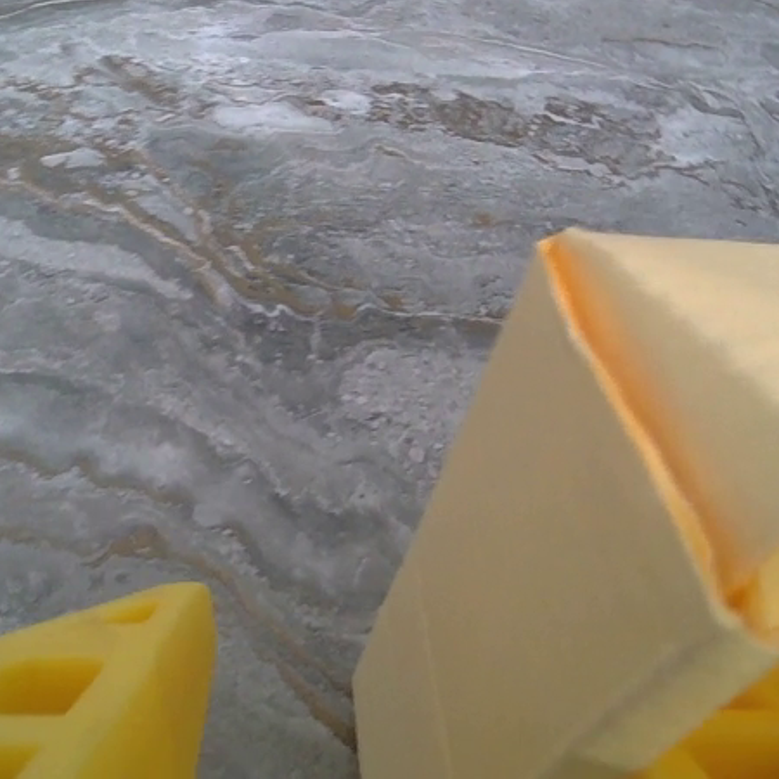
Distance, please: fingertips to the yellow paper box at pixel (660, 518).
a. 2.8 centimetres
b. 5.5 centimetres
b
